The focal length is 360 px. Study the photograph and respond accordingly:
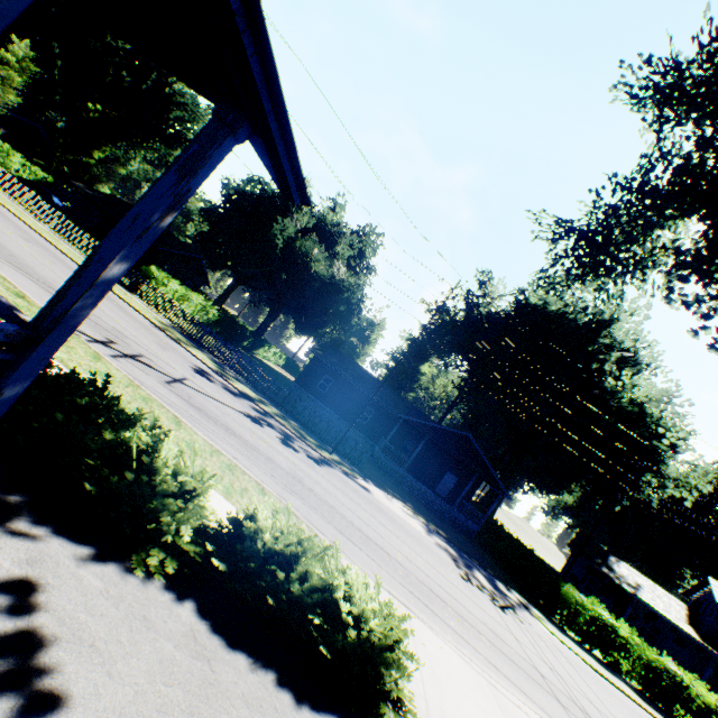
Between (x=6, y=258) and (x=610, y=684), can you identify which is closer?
(x=6, y=258)

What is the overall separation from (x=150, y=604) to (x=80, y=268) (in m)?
3.61

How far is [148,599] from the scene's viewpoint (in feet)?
13.1

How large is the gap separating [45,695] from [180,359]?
46.4 ft

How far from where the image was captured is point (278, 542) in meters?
5.19

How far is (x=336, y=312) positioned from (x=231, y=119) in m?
41.5

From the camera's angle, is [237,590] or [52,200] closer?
[237,590]

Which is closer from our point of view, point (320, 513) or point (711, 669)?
point (320, 513)

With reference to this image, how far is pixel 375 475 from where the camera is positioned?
24.4 m

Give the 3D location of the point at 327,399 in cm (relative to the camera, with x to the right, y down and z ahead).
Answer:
(-313, 401, 3512)

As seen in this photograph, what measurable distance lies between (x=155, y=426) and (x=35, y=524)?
6.07 feet

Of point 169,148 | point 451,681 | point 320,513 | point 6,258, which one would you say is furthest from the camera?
point 169,148

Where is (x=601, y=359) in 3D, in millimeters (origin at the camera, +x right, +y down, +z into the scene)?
(29769, 69, 44000)

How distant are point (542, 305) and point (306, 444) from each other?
42.8 metres

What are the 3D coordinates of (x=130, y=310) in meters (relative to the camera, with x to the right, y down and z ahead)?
(-11.39, -2.43, 17.91)

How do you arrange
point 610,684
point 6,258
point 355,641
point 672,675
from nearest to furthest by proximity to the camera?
1. point 355,641
2. point 6,258
3. point 610,684
4. point 672,675

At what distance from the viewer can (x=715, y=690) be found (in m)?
27.9

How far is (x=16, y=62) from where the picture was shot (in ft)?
82.0

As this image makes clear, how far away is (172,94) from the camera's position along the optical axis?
5147cm

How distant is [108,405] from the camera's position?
4.98 metres

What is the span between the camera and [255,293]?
6775cm

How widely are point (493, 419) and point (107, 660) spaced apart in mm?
59034

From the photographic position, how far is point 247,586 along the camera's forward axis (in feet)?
16.1
